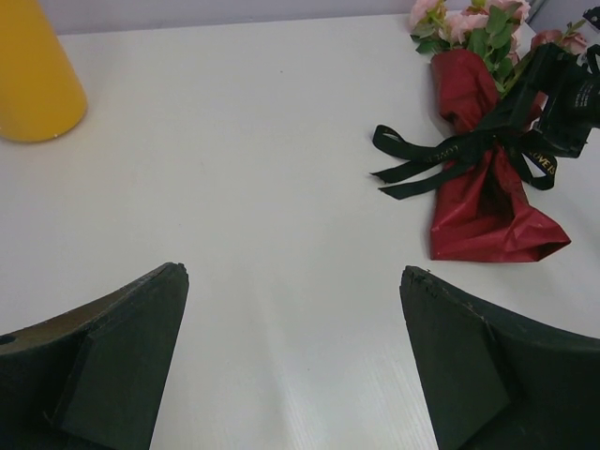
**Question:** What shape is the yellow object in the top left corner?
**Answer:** Rounded, like a cylinder

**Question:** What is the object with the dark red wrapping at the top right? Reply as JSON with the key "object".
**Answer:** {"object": "bouquet of flowers"}

**Question:** Is point 55,207 or the black ribbon at 422,159 the nearer one?
**Answer:** point 55,207

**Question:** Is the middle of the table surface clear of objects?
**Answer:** Yes, the middle of the table is clear.

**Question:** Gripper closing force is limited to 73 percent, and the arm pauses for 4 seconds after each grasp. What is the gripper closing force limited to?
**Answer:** The gripper closing force is limited to 73 percent.

**Question:** depth of point 326,99
No need to be exact. Say it as you would aloud.
**Answer:** fifty-eight centimetres

